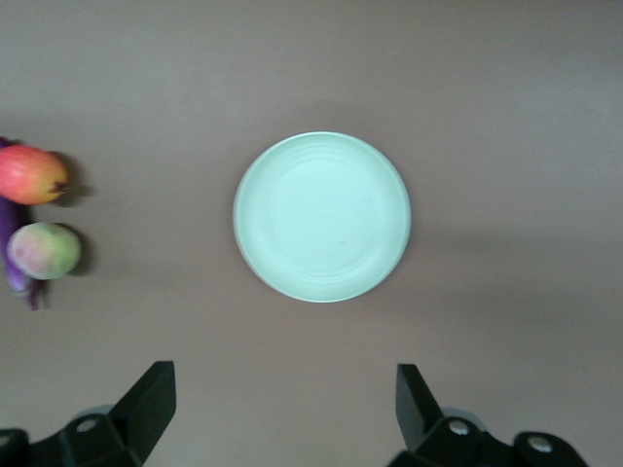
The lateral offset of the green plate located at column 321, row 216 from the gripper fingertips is 2.5 cm right.
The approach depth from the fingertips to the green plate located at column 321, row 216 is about 35.4 cm.
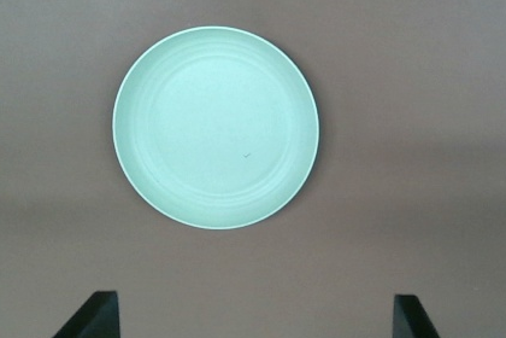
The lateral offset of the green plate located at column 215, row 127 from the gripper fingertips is 7.2 cm left.
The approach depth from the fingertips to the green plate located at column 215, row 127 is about 37.5 cm.
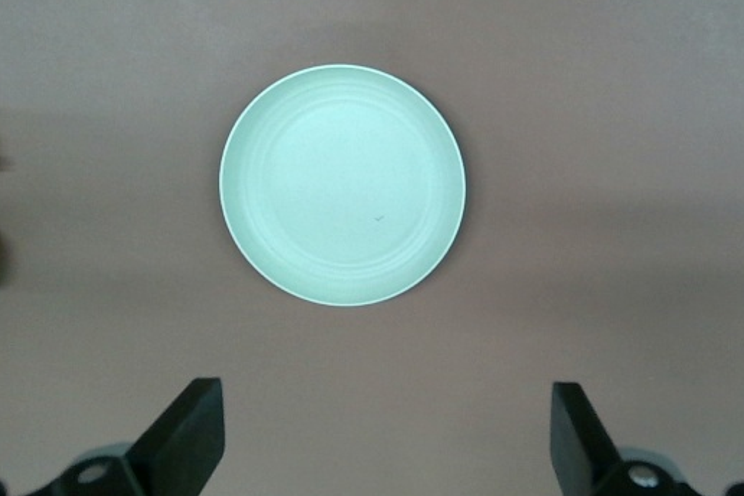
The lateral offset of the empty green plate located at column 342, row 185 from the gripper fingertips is 6.8 cm left.
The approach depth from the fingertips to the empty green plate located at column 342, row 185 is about 37.7 cm.
